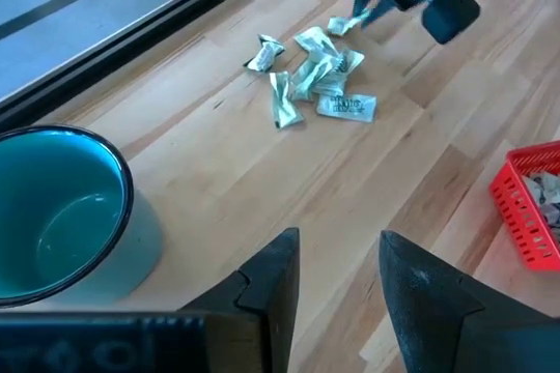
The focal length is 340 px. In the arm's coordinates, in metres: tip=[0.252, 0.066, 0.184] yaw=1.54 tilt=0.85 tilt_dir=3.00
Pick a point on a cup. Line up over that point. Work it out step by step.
Cup: pixel (47, 224)
Going straight down, the gripper lands at: (296, 320)
Gap right in the picture ≈ -0.203 m
Gap up in the picture ≈ 0.065 m
Picture right, in the arm's axes = (cos(yaw), sin(yaw)) = (cos(1.54), sin(1.54)) = (0.031, 1.000)
Picture up, in the arm's axes = (-sin(yaw), cos(yaw)) = (-1.000, 0.031)
Move = gap right × picture right + gap up × picture up = -0.203 × (0.031, 1.000) + 0.065 × (-1.000, 0.031) = (-0.071, -0.201) m
New position = tip + move = (0.252, 0.066) + (-0.071, -0.201) = (0.181, -0.135) m
Length of the move = √((-0.071)² + (-0.201)²) = 0.213 m
Lined up already (within 0.02 m)? 0.213 ≥ 0.02, so no
